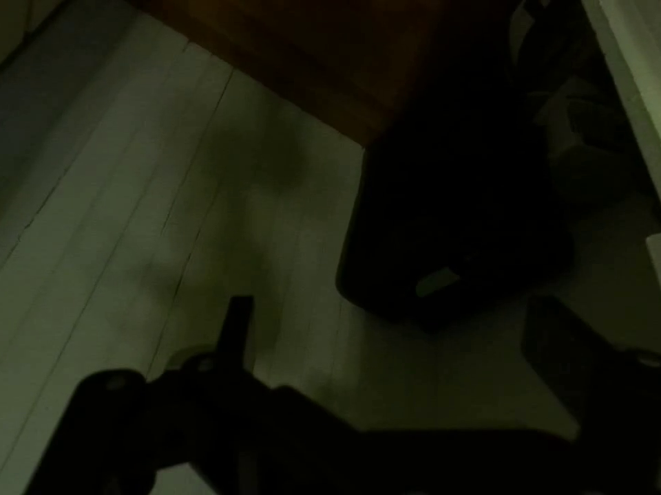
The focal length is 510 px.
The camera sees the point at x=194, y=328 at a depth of 103.3 centimetres.
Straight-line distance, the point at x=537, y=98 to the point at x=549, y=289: 45.1 centimetres.
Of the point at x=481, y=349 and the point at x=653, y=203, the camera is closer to the point at x=653, y=203.
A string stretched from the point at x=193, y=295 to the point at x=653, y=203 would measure 96.3 centimetres.
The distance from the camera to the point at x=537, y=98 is 122.9 centimetres.
